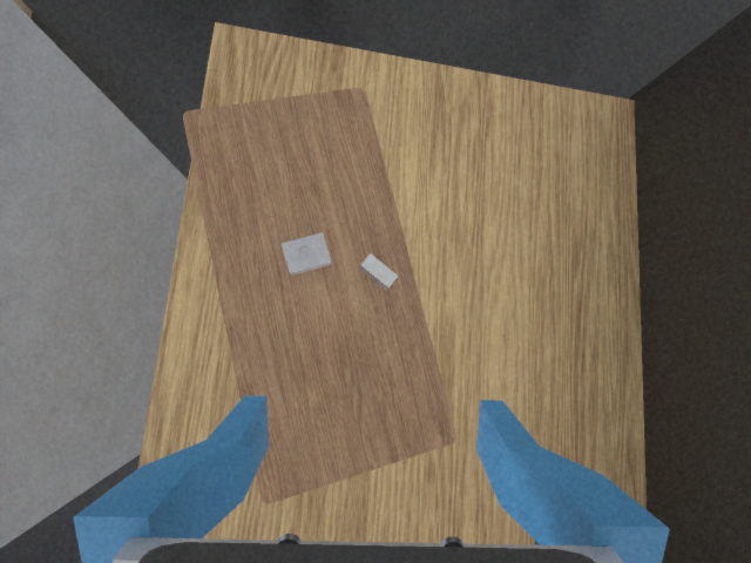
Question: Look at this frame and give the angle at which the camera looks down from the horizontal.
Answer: 79 degrees.

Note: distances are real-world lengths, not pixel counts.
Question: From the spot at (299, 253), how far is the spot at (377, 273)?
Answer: 11.6 cm.

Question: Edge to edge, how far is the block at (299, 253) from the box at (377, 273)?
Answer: 4.1 cm.

